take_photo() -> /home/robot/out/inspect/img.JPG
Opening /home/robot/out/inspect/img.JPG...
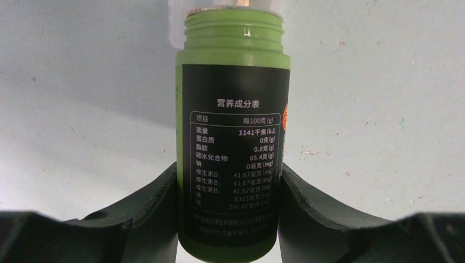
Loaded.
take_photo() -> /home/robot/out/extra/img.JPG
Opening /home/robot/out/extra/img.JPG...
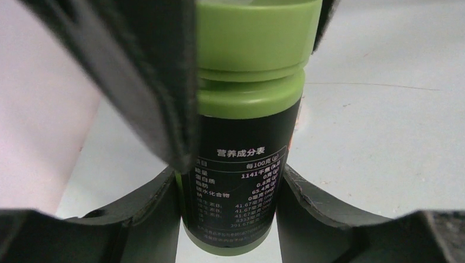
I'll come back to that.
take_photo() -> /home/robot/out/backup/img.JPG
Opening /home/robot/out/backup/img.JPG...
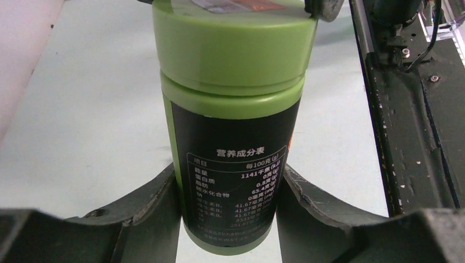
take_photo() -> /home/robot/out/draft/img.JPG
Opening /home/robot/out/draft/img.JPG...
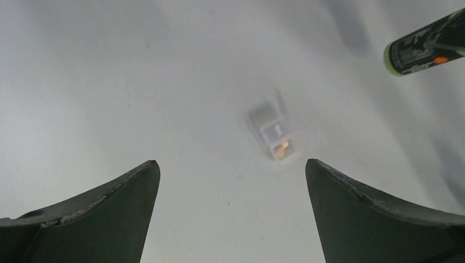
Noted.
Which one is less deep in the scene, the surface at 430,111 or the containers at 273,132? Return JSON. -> {"answer": "containers at 273,132"}
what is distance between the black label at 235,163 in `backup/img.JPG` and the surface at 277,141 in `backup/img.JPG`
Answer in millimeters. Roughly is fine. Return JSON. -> {"answer_mm": 16}
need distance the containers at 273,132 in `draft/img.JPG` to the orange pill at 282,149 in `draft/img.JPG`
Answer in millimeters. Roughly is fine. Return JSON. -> {"answer_mm": 31}
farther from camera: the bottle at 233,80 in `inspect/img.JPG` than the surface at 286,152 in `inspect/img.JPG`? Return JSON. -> {"answer": false}
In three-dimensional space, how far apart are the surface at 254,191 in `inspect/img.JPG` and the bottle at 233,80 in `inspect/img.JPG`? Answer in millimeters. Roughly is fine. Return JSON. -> {"answer_mm": 43}
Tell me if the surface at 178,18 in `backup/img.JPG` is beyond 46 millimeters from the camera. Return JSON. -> {"answer": true}
